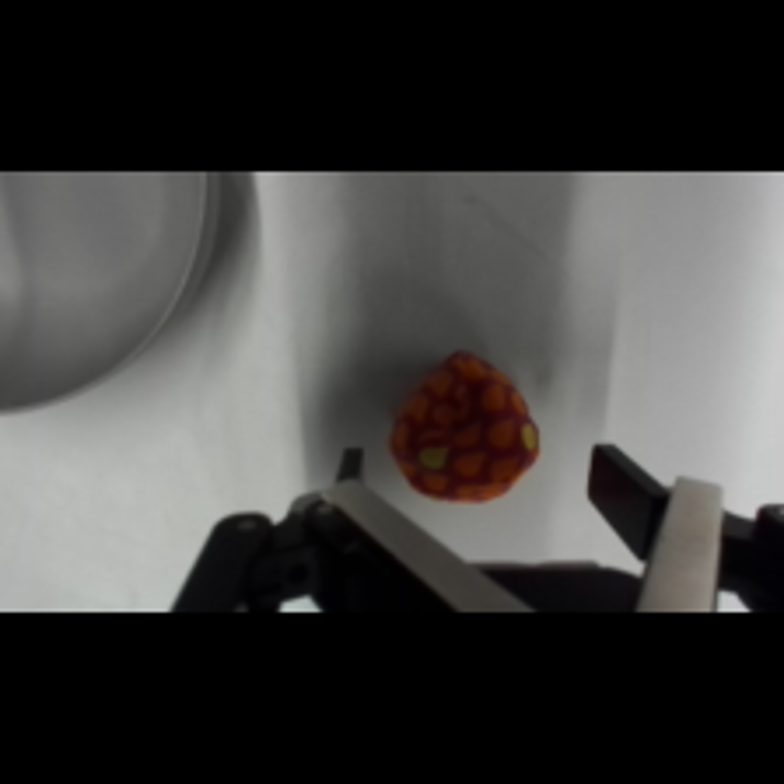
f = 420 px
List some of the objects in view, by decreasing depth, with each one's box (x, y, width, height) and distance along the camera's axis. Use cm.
- gray metal bowl: [0, 172, 217, 238]; 19.5 cm
- red orange textured ball: [388, 354, 151, 150]; 16.5 cm

